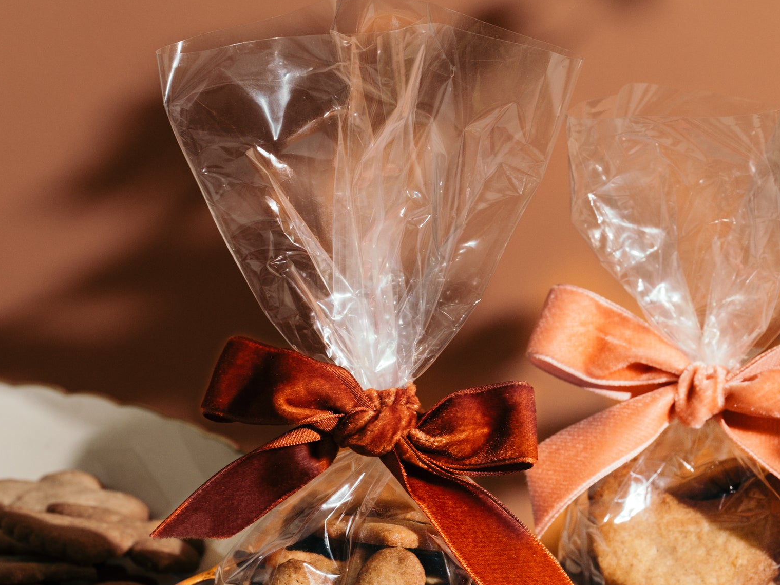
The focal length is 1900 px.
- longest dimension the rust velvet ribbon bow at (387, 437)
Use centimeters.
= 10.8
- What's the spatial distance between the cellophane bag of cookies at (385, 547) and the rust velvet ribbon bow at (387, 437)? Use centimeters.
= 2.9
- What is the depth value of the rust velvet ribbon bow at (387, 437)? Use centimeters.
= 49.8
